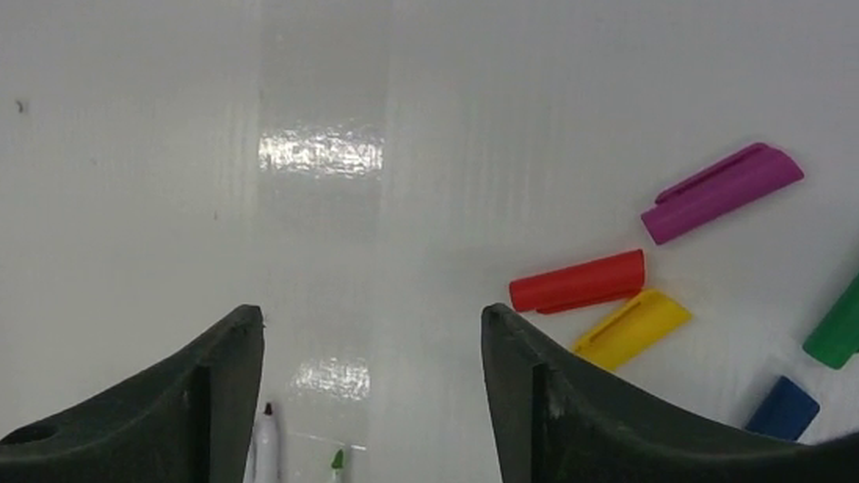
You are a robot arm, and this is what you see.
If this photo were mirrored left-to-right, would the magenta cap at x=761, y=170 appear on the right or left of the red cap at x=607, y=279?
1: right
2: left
2: left

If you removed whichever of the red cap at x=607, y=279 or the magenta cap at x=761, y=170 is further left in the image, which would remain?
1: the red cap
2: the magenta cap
2: the magenta cap

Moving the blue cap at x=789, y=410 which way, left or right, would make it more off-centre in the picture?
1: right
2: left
1: right

